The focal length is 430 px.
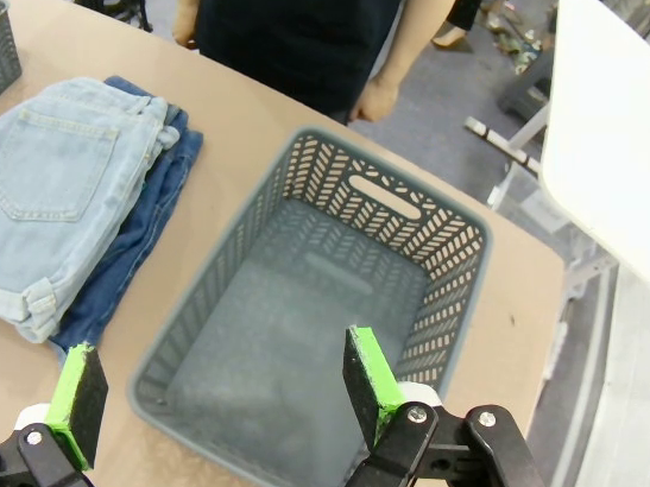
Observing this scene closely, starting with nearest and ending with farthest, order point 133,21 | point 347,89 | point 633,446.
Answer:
point 347,89 < point 633,446 < point 133,21

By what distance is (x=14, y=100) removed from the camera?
1.565 ft

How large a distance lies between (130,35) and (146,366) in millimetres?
532

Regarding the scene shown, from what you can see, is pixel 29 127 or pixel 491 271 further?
pixel 491 271

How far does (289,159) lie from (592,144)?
641 mm

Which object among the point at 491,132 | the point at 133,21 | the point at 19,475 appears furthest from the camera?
the point at 491,132

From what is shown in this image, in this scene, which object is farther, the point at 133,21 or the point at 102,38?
the point at 133,21

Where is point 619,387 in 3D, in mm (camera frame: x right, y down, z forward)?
(1105, 539, 1264)

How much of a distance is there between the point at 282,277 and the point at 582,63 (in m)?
0.888

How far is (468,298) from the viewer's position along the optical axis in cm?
37.6

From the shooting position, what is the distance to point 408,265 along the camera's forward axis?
513 millimetres

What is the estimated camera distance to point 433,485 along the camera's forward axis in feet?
1.366

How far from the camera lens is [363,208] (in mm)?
475

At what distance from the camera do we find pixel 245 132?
540mm

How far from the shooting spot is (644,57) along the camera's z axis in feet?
3.290

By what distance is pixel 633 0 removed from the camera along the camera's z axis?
1.736 meters

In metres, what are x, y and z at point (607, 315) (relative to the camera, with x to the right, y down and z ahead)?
(1.170, 0.298, 1.481)

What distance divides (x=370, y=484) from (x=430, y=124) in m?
1.721

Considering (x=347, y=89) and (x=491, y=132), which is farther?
(x=491, y=132)

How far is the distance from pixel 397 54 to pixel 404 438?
0.689m

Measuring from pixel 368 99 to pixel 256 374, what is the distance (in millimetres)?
527

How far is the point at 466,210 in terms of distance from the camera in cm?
41.9

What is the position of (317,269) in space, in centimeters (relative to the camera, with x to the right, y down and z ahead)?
(-0.8, 2.9, 48.4)
